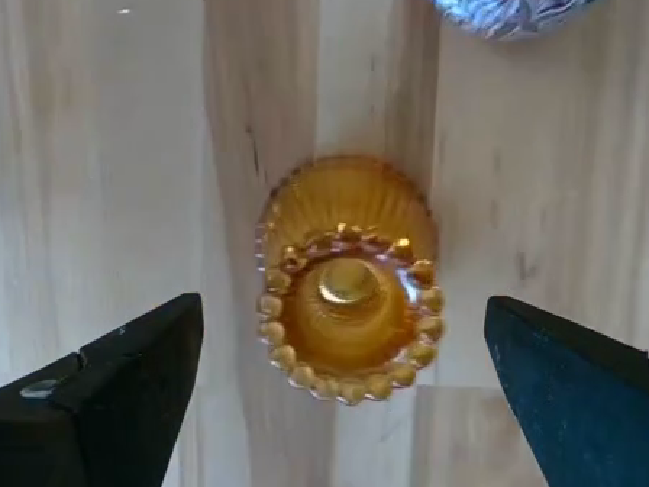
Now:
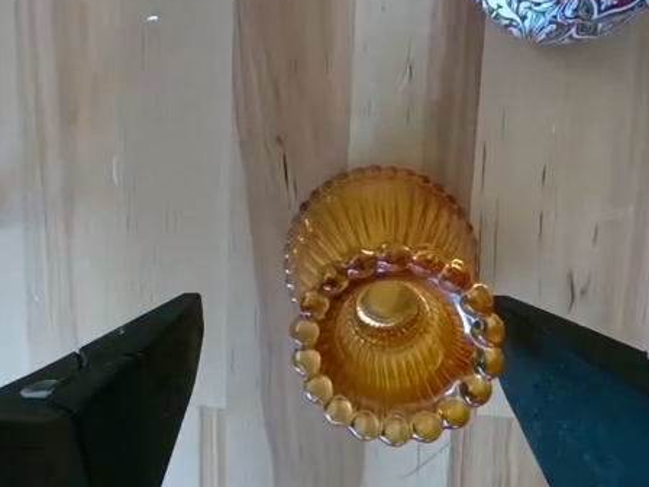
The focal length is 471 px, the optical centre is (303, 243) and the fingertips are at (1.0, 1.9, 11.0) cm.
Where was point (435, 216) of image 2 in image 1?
[395, 201]
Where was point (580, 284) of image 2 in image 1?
[530, 263]
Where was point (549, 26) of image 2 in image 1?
[496, 24]
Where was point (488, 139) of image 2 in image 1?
[446, 129]
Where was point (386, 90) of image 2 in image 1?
[349, 83]
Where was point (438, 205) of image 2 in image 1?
[398, 190]
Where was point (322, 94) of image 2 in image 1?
[289, 87]
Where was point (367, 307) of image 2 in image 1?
[330, 285]
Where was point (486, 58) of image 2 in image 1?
[442, 53]
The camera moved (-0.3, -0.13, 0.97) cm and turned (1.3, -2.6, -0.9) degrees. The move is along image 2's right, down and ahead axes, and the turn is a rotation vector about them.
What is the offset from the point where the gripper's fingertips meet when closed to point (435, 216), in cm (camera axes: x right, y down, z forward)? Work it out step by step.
Match in image 1: (395, 201)
Lens distortion: small
Without the rotation = (395, 201) rotated by (-1.3, 2.6, 0.9) degrees = (418, 213)
Shift in x = 418 - 435 = -17 px
Pixels from centre = 418 - 303 = 115 px
Depth = (focal length * move right - pixels from centre * move ahead) / shift = (471 * (-0.3) - 115 * 0.97) / (-17) = (-141.3 - 111.55) / (-17) = -252.85 / (-17) = 14.9 cm
Right of the camera = (x - centre x) * depth / focal length = (435 - 303) * 14.9 / 471 = 4.2 cm
Down from the camera = (y - centre y) * depth / focal length = (216 - 243) * 14.9 / 471 = -0.9 cm
From the fingertips = (right, down, depth) - fingertips = (4.2, -0.9, 14.9) - (1.0, 1.9, 11.0) = (3.2, -2.8, 3.9) cm
Between the fingers? no
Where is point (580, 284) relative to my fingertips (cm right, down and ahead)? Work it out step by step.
Match in image 1: (530, 263)
Lens distortion: small
Without the rotation = (530, 263) rotated by (-1.3, 2.6, 0.9) degrees = (557, 278)
Shift in x = 557 - 580 = -23 px
Pixels from centre = 557 - 303 = 254 px
Depth = (focal length * move right - pixels from centre * move ahead) / shift = (471 * (-0.3) - 254 * 0.97) / (-23) = (-141.3 - 246.38) / (-23) = -387.68 / (-23) = 16.9 cm
Right of the camera = (x - centre x) * depth / focal length = (580 - 303) * 16.9 / 471 = 9.9 cm
Down from the camera = (y - centre y) * depth / focal length = (284 - 243) * 16.9 / 471 = 1.5 cm
From the fingertips = (right, down, depth) - fingertips = (9.9, 1.5, 16.9) - (1.0, 1.9, 11.0) = (8.9, -0.4, 5.9) cm
Between the fingers? no
